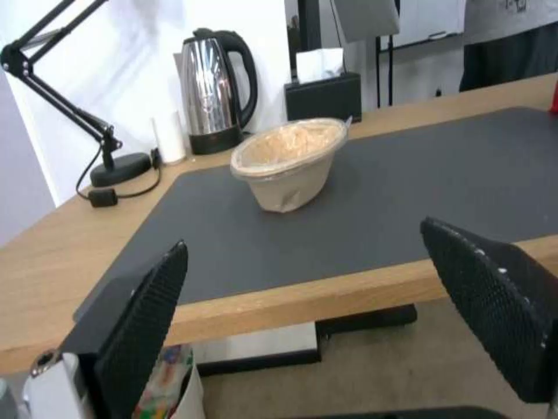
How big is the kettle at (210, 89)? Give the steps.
Physical size ≈ 20.1 cm
Endpoints: (181, 93), (257, 85)
Size in the image = sqrt((257 - 181)^2 + (93 - 85)^2) = 76 px
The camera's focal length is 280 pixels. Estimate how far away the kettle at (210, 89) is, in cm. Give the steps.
Depth = focal length * physical size / size in the image = 280 * 20.1 / 76 = 74.1 cm
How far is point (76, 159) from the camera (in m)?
0.92
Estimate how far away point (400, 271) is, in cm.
23.9
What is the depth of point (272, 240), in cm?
32.3
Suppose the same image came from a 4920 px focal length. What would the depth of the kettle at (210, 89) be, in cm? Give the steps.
Depth = focal length * physical size / size in the image = 4920 * 20.1 / 76 = 1301.2 cm
